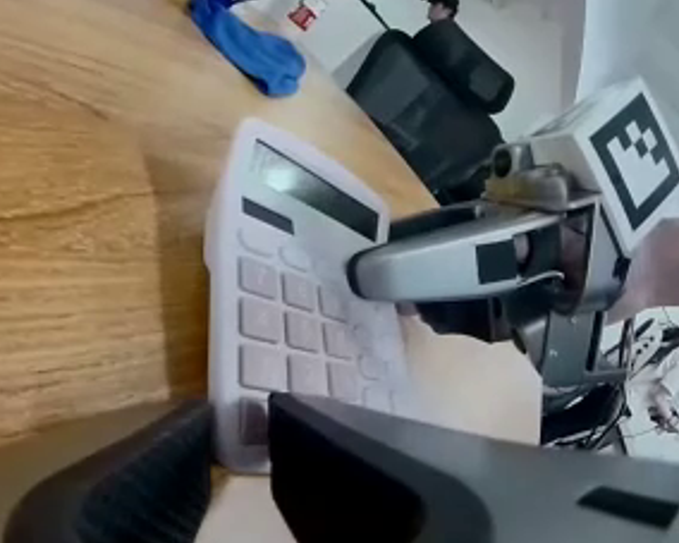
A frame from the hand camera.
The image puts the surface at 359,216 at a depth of 203 mm.
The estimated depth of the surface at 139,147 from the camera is 152 mm.
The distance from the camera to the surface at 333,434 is 85 mm.
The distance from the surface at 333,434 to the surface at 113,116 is 175 mm.
